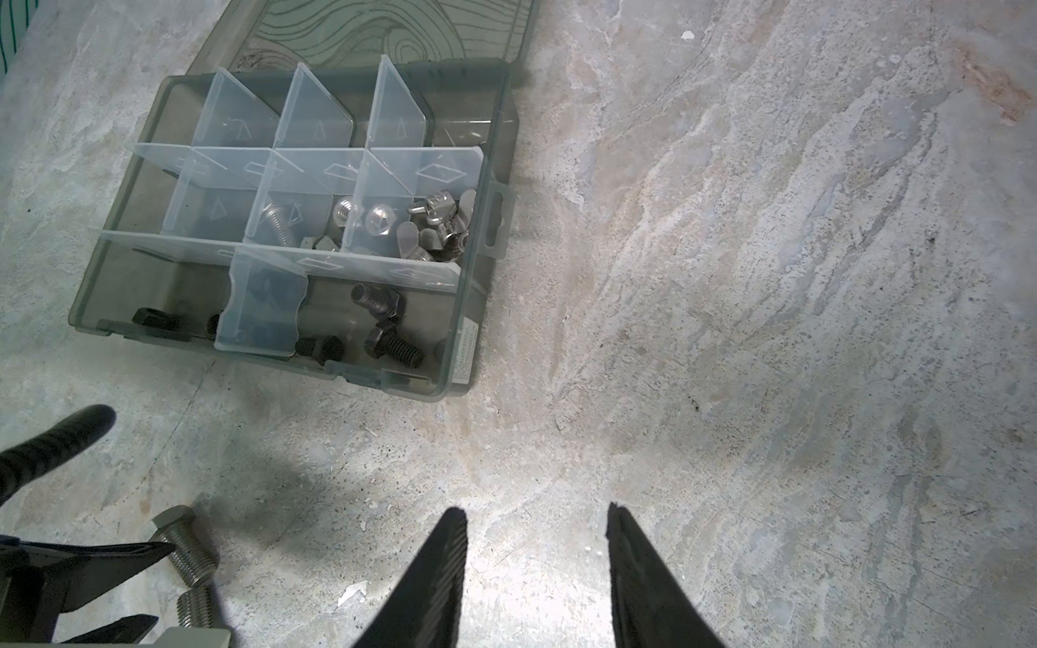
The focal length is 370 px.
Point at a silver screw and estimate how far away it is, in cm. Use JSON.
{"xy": [192, 561], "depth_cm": 23.5}
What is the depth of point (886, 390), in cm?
18.6
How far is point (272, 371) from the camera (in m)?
0.271
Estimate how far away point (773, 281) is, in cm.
20.9
